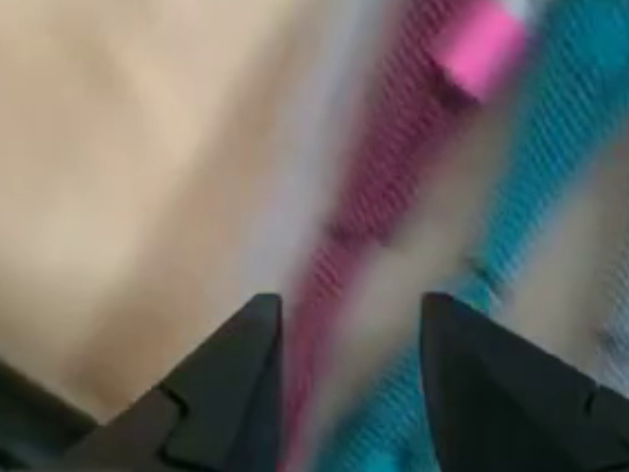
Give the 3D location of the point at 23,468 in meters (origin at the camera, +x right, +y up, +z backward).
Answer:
(-0.083, -0.066, -0.204)

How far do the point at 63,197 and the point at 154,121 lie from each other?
3.5 cm

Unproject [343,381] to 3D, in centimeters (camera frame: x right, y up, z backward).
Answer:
(0.8, -4.0, -20.2)

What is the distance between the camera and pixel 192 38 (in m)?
0.175

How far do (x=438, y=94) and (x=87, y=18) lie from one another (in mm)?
89

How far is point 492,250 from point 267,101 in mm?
67

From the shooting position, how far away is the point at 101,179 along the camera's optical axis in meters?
0.190

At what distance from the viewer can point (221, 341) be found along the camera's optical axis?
0.088m

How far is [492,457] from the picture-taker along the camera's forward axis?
0.082 metres

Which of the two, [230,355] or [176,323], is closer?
[230,355]

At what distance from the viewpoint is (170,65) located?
178mm

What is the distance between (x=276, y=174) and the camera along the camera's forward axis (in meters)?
0.184

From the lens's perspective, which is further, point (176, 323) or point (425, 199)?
point (176, 323)

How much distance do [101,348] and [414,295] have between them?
0.299 feet

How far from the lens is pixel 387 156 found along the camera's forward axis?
0.178 metres

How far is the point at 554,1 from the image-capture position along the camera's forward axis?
157mm

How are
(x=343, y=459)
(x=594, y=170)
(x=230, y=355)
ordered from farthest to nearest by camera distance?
(x=343, y=459) > (x=594, y=170) > (x=230, y=355)

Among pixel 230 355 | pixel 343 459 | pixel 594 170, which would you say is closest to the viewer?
pixel 230 355

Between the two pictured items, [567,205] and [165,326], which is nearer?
[567,205]

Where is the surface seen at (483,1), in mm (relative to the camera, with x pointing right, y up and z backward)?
(37, 52, -157)

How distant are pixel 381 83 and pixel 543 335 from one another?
3.06 inches

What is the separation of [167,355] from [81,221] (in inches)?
1.78

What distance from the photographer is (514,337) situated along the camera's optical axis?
91 millimetres
